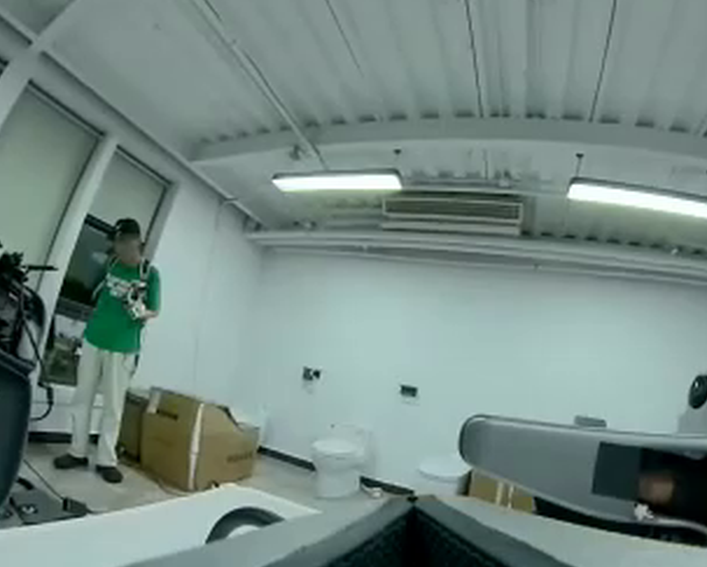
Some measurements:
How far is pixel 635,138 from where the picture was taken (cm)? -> about 184.5 cm
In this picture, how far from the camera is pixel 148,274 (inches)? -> about 99.2 in
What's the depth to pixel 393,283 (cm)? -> about 399.4 cm
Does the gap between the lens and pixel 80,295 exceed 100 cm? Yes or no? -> yes
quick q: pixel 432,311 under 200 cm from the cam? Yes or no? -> no
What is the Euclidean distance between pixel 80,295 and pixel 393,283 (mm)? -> about 3159 mm
